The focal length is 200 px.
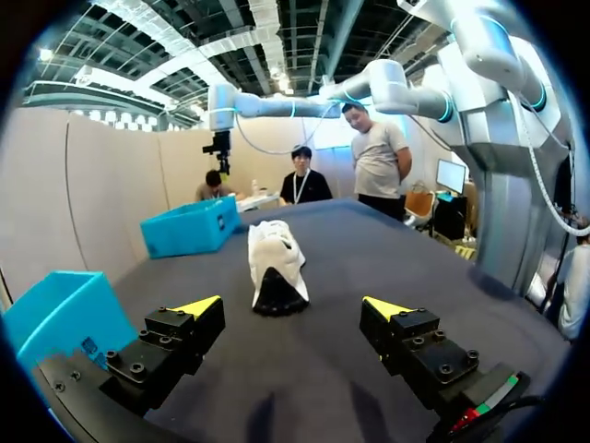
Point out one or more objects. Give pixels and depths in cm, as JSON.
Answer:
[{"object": "shoe", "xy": [275, 263], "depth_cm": 27.2}]

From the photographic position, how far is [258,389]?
15.6cm

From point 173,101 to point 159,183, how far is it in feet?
12.368

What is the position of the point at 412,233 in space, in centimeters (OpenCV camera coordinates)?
(36.0, 2.4, 51.1)

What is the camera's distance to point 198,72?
3002 mm

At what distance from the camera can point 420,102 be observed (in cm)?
41.5

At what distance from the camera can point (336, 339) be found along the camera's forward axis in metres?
0.223

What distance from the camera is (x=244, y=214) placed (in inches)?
44.20

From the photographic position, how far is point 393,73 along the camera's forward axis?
386mm

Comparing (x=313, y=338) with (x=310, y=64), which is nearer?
(x=313, y=338)

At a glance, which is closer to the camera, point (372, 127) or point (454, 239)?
point (372, 127)

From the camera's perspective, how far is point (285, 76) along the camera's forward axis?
4267 mm

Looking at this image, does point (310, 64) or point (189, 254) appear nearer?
point (189, 254)

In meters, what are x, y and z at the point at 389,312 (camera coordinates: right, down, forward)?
(0.048, 0.043, 0.083)

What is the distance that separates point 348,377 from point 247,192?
256.0 centimetres

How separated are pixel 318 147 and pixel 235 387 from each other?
2.243m

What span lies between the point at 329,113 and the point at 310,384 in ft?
3.071

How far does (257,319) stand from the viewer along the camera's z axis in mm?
280
